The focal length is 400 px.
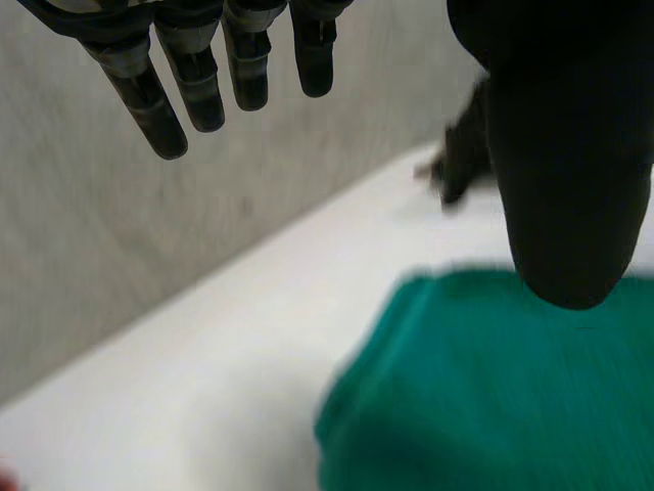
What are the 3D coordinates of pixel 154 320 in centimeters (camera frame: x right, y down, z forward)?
(-24.7, 10.2, 57.1)

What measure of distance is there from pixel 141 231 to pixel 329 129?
1.290 ft

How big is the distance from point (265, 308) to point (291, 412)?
183 mm

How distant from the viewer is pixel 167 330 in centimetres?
52.1

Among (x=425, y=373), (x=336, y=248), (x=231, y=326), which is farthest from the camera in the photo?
(x=336, y=248)

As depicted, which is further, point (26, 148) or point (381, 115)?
point (381, 115)

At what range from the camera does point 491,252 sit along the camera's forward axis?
38.4cm

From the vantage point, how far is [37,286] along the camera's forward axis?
20.43 inches

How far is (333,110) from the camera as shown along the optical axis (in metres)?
0.778

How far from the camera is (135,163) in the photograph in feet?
1.890

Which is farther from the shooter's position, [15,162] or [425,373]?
[15,162]

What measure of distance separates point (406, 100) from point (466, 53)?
0.867 ft

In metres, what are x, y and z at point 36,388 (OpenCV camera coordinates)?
(-0.381, 0.182, 0.520)

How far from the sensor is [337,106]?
0.784m

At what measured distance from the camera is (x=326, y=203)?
78.1 cm

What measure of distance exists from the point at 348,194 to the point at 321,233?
0.175m

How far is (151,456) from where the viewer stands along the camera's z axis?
31.2 cm

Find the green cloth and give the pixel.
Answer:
(489, 389)
